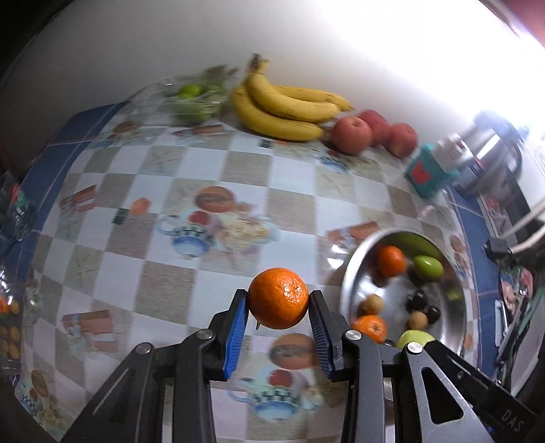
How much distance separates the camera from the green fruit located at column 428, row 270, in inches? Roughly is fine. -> 9
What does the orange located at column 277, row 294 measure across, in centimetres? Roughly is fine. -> 3
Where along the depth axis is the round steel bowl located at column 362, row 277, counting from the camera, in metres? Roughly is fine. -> 0.24
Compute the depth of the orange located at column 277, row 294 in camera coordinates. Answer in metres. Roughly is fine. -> 0.11
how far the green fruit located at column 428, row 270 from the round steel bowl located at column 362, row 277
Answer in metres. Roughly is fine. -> 0.11
